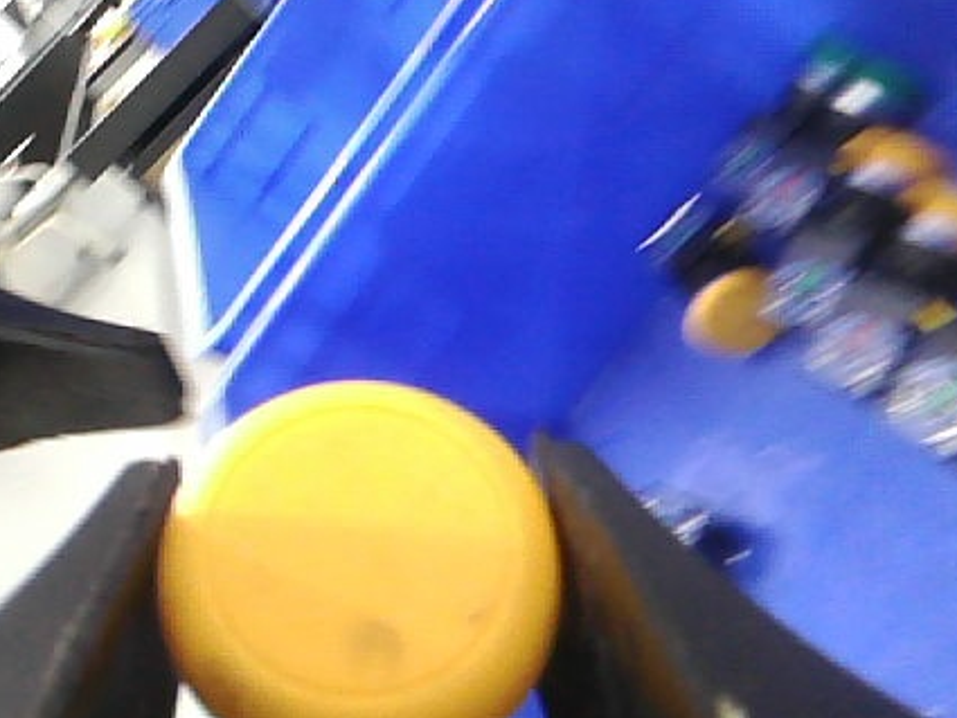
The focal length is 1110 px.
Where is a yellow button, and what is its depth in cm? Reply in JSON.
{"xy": [359, 581], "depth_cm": 9.7}
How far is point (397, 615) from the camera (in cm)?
9.6
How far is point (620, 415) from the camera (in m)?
0.520
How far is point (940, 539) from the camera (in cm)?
36.3
